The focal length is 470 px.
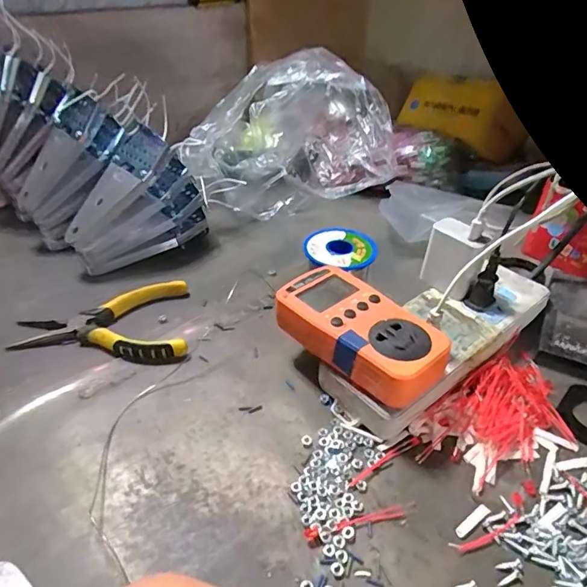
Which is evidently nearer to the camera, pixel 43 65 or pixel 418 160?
pixel 43 65

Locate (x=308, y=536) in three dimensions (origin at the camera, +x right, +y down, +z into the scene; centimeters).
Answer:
(0.9, 14.4, 27.6)

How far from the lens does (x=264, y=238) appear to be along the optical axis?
1.823ft

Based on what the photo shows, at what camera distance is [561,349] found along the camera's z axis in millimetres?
385

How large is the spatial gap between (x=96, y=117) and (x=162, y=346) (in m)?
0.265

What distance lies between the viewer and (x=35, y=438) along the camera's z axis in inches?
12.61

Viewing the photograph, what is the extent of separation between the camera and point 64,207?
49.9 centimetres

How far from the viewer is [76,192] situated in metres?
0.499

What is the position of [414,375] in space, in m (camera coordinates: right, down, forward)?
(0.077, 0.052, 0.296)

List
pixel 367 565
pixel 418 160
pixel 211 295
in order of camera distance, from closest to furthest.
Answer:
pixel 367 565 < pixel 211 295 < pixel 418 160

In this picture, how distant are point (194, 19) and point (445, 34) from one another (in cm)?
37.7

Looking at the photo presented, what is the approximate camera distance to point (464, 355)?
1.174ft

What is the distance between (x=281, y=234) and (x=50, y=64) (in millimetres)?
308

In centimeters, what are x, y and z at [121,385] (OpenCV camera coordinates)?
(-13.6, 7.3, 36.7)

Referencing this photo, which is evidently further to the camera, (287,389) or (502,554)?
(287,389)

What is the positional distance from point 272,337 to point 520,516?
22.6 centimetres

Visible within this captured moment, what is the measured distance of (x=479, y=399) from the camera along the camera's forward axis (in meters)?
0.344

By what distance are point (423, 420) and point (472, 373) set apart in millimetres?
64

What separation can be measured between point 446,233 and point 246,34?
48.0 cm

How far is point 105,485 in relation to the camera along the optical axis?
297 mm

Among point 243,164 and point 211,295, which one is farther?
point 243,164

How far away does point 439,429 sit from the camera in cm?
33.1

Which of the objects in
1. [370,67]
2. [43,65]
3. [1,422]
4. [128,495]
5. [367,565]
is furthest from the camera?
[370,67]
